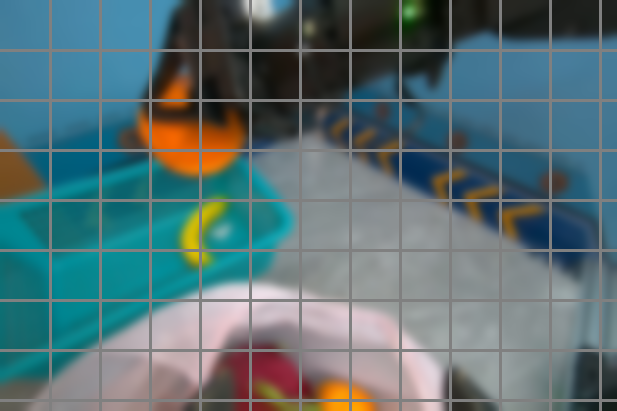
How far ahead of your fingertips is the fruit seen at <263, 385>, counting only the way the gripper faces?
0.114 m in the pointing direction.
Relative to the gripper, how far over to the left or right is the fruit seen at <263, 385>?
It comes to 0.073 m to the left.
